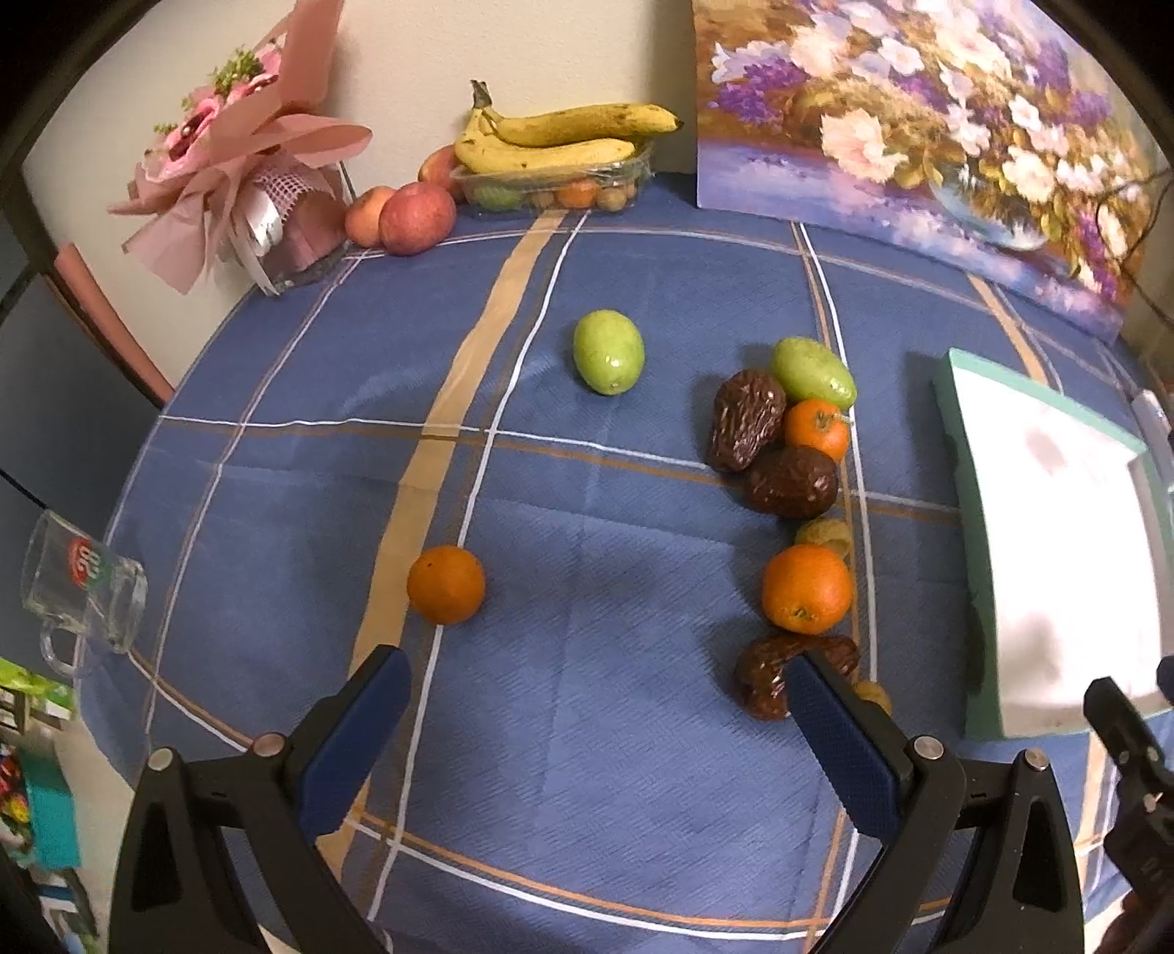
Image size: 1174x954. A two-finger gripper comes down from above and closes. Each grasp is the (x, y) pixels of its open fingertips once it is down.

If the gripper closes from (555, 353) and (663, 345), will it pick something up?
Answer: Yes

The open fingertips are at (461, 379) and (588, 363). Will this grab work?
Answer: No

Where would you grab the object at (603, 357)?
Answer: [[559, 371], [660, 361]]

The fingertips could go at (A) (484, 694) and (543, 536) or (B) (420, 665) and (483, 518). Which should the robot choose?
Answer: B

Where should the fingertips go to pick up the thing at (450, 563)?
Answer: [[419, 641], [490, 542]]

